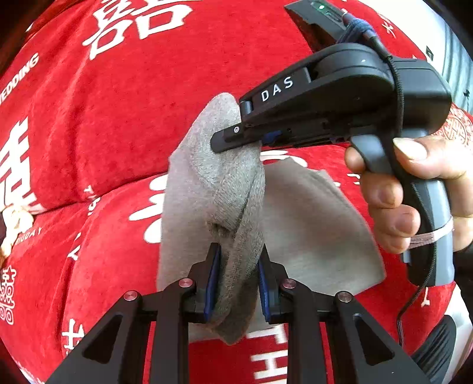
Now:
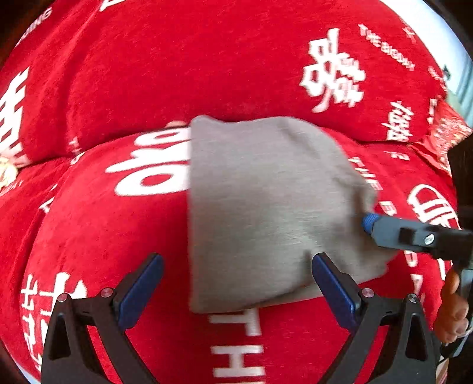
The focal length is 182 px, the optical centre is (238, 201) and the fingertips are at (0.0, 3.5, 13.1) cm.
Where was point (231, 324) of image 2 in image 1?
[263, 337]
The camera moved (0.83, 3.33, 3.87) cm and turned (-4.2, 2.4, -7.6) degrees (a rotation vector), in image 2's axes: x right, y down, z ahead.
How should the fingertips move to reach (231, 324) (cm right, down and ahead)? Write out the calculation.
Match in image 1: (263, 337)
Lens distortion: too large to triangulate
Depth by eye: about 12.6 cm
Right of the camera: about -0.6 cm
Down from the camera: about 10.2 cm
From the fingertips = (right, down, depth) - fingertips = (-0.6, 10.2, 12.6) - (0.0, 3.5, 13.1) = (-0.6, 6.7, -0.5) cm
Would closing now pinch that exact spot? no
